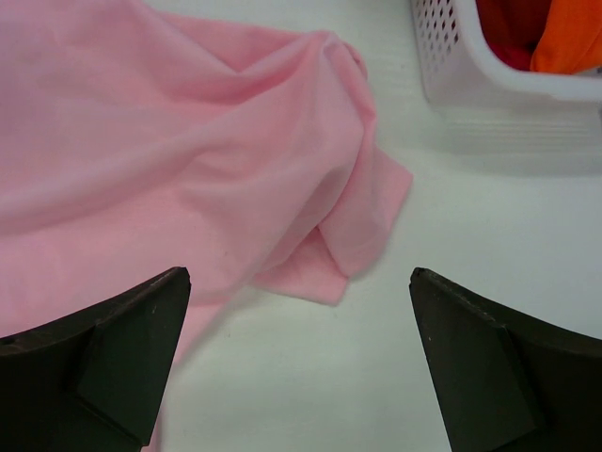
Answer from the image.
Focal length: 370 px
Is the gripper to the left or right of the white basket at (463, 72) in the image?
Answer:
Left
Which way should the gripper move sideways to get away from the pink cloth at (167, 140), left or right?
Answer:
Right
Take the pink cloth at (167, 140) as the reference point: in the frame, is the white basket at (463, 72) up or down from it?
Answer:
Up
